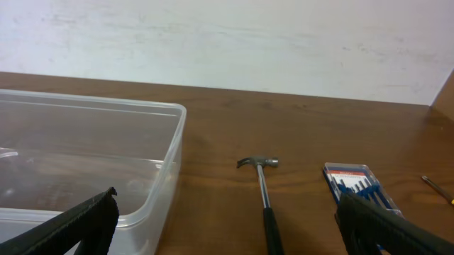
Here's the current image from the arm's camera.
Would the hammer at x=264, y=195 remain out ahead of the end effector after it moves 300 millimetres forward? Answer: no
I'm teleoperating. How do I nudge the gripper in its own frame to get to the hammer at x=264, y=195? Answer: right by 53 millimetres, then down by 146 millimetres, then forward by 177 millimetres
